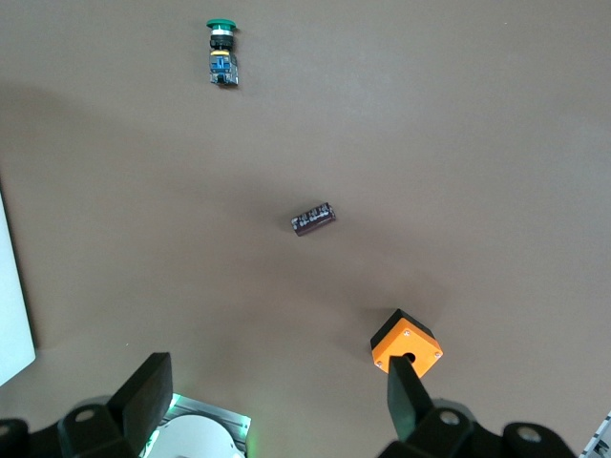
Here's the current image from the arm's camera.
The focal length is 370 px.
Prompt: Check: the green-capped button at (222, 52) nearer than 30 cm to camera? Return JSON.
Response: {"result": false}

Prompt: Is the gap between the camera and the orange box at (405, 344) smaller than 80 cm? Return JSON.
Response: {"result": true}

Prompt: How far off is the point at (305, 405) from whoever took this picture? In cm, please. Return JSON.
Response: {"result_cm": 65.6}

